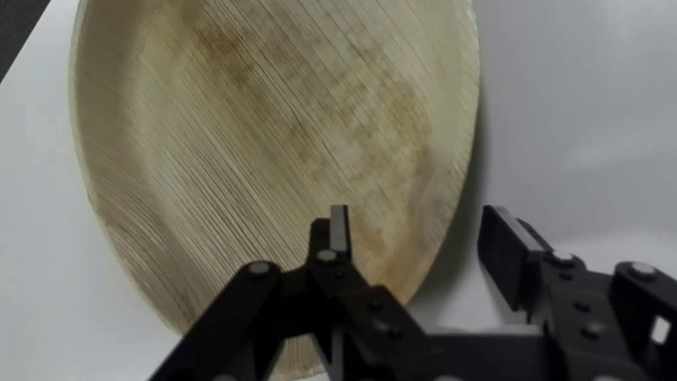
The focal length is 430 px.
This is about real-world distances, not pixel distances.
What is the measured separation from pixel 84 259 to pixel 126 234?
0.10 m

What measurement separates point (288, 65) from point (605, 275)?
158 millimetres

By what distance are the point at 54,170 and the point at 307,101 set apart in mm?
256

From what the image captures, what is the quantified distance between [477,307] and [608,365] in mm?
102

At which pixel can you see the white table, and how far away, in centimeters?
(594, 143), 15.0 centimeters

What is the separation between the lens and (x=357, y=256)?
19.5 centimetres

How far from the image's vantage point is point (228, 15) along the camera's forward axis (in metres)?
0.23

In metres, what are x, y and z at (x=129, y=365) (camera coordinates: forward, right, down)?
(0.312, -0.152, 0.127)

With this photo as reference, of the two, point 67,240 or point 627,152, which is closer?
point 627,152

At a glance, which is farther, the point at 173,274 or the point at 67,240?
the point at 67,240

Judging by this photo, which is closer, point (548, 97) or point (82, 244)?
point (548, 97)

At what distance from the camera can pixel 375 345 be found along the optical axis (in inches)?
3.28

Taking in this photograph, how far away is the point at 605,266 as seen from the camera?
0.497 feet

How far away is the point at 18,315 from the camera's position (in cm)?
40.0

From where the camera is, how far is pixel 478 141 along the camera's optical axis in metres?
0.17

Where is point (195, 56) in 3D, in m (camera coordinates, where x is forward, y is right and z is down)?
(0.240, -0.081, -0.076)

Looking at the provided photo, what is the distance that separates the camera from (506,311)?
16.9 centimetres

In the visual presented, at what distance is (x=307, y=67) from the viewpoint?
0.20 metres
